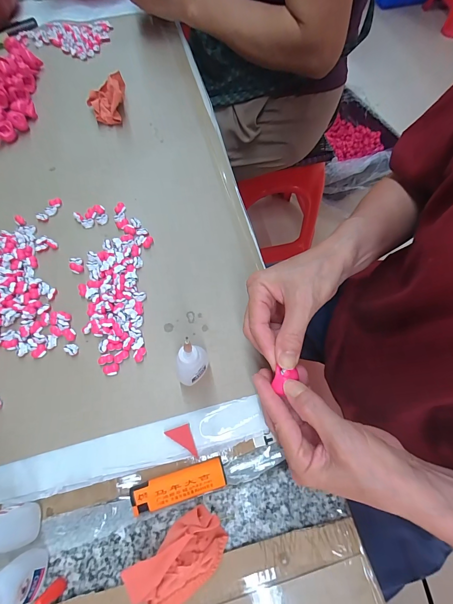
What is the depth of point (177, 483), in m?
0.251
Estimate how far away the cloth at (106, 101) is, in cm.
43.4
